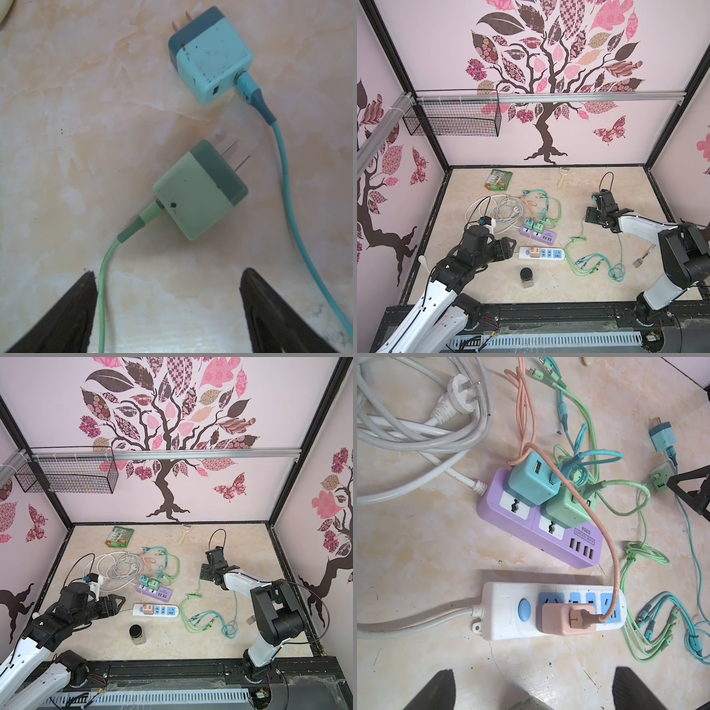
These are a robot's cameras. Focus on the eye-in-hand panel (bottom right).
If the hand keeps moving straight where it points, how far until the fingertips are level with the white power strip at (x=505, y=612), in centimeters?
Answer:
11.5 cm
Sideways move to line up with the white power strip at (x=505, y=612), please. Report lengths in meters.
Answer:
Left by 0.024 m
